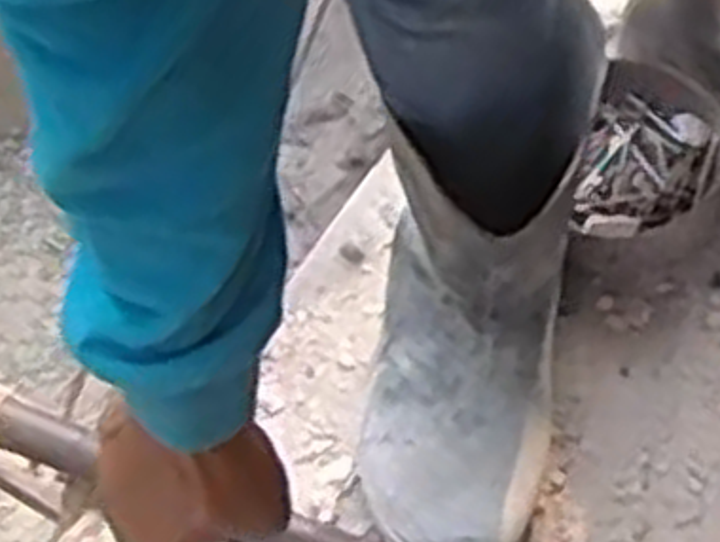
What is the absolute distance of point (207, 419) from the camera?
0.496 m

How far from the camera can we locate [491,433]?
0.812 metres

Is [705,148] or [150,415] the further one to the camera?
[705,148]

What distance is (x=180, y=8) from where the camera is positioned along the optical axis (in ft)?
1.147

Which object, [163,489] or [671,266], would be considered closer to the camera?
[163,489]

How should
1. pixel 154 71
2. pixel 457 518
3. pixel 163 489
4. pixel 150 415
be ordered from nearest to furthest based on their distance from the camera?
pixel 154 71 → pixel 150 415 → pixel 163 489 → pixel 457 518

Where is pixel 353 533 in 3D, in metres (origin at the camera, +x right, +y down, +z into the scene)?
(-0.004, 0.153, 0.820)

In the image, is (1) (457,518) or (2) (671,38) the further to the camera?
(2) (671,38)

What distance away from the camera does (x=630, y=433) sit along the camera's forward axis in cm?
87.2

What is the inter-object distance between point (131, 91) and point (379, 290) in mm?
557

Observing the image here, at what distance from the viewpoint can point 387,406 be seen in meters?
0.838

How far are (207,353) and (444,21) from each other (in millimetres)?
182

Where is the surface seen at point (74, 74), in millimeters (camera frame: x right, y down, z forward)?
(-73, -50, 367)

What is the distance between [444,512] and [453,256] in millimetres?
156

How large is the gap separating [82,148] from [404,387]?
474 mm

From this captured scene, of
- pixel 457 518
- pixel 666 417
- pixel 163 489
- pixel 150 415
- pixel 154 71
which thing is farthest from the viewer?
pixel 666 417

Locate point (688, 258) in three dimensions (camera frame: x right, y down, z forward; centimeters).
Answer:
(21.4, -0.8, 91.9)

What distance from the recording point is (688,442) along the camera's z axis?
34.21 inches

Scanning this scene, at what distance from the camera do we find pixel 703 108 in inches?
36.88

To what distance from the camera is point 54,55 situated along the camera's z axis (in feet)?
1.199

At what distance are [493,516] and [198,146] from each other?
0.442 metres

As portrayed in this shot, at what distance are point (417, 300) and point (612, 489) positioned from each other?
16.6cm

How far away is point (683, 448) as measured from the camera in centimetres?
86.7
